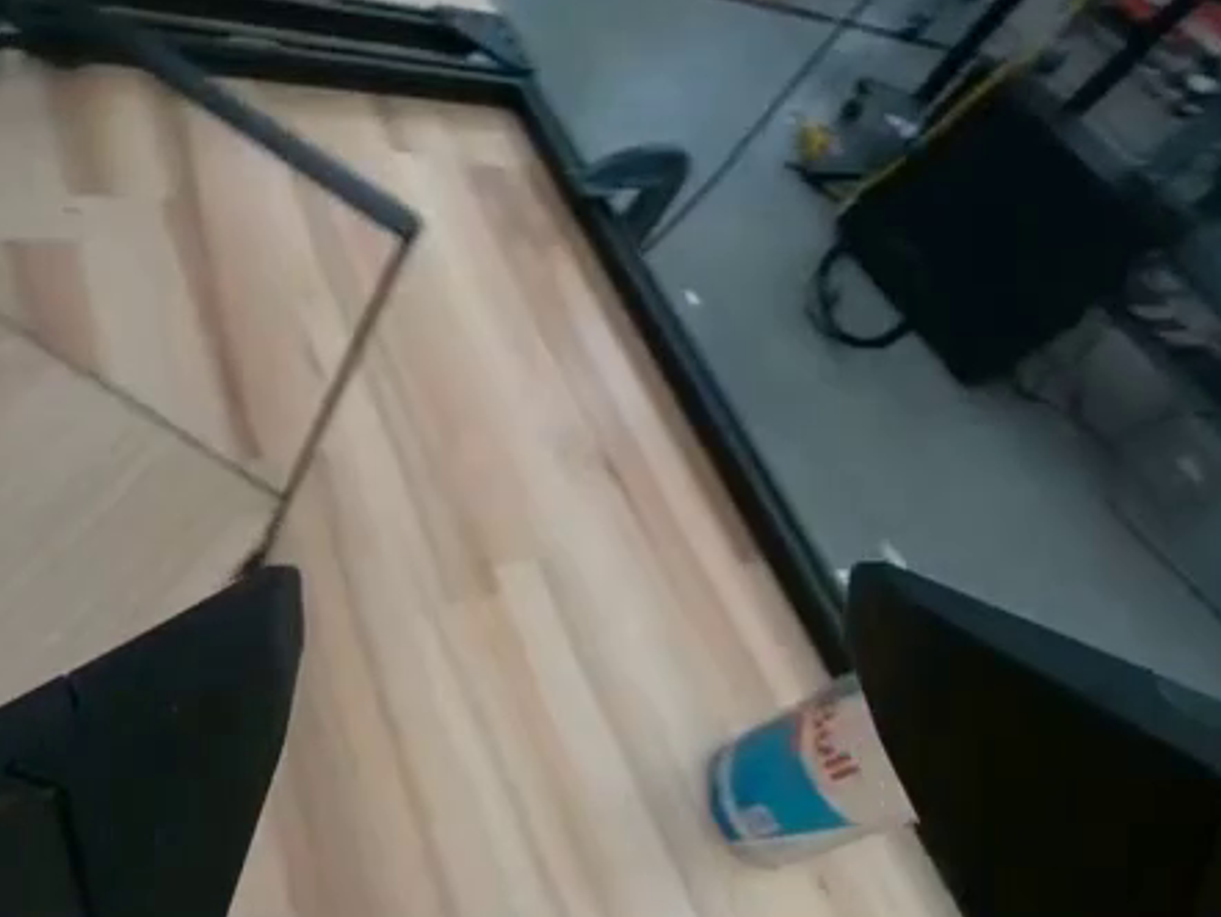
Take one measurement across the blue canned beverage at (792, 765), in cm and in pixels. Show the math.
Physical span ≈ 5.0 cm
Endpoints: (773, 719), (827, 849)
Apparent span = √((827 - 773)² + (849 - 719)²) = 141 px
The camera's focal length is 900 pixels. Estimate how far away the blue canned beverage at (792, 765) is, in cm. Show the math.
Depth = focal length · physical span / apparent span = 900 · 5.0 / 141 = 31.9 cm
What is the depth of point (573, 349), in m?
0.50
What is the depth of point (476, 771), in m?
0.34
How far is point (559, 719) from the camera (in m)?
0.37
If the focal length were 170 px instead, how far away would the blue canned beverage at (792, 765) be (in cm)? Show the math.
Depth = focal length · physical span / apparent span = 170 · 5.0 / 141 = 6.0 cm
